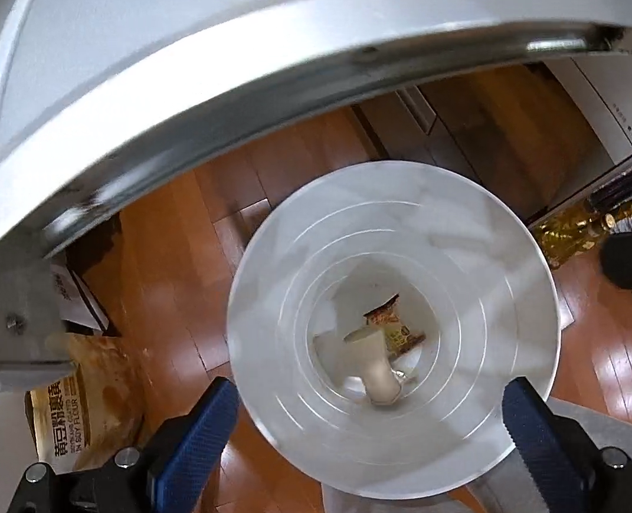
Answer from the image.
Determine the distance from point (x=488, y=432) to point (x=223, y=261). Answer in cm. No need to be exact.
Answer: The real-world distance between point (x=488, y=432) and point (x=223, y=261) is approximately 65 cm.
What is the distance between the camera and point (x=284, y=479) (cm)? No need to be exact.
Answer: Point (x=284, y=479) appears at a camera distance of 67 cm.
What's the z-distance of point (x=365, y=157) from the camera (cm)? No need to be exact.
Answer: The depth of point (x=365, y=157) is 84 cm.
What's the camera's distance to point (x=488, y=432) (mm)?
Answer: From the viewpoint of this photo, point (x=488, y=432) is 265 mm away.
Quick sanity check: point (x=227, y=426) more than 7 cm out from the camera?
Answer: Yes
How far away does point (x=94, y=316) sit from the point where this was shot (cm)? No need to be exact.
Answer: The depth of point (x=94, y=316) is 67 cm.
